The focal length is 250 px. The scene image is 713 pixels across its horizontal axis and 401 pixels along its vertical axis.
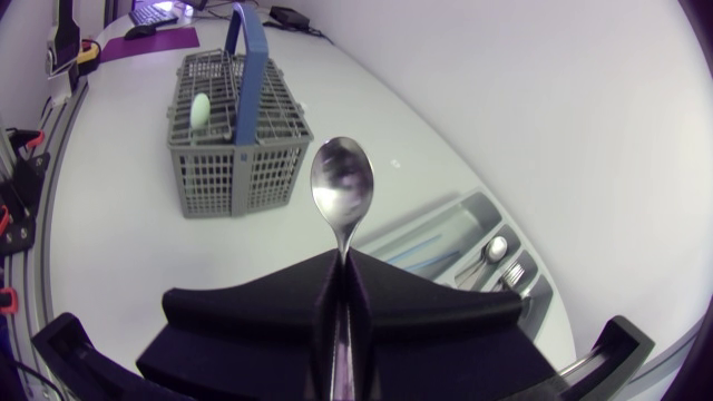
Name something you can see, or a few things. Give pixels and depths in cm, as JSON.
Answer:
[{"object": "shiny steel spoon", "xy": [342, 184], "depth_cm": 10.6}, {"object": "blue handle", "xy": [253, 50], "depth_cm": 15.8}]

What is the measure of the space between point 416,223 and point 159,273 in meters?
0.327

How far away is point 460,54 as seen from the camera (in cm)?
57.4

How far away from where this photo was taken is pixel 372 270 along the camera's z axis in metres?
0.072

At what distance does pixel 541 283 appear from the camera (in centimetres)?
35.8

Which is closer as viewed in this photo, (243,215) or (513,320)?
(513,320)

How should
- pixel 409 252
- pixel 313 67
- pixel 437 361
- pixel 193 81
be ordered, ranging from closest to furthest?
pixel 437 361 < pixel 193 81 < pixel 409 252 < pixel 313 67

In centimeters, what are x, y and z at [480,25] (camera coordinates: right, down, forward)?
(35.4, -42.9, 49.7)

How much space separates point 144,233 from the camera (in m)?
0.226

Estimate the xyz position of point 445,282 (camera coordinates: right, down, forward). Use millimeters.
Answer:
(125, 119, 287)

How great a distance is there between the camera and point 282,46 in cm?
75.3

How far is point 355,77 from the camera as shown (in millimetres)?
756

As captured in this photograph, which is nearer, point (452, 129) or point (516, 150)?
point (516, 150)

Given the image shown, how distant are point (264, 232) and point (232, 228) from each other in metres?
0.041

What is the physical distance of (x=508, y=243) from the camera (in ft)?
1.359

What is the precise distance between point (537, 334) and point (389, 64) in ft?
2.762

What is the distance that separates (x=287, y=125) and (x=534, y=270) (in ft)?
1.603

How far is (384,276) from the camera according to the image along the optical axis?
66mm
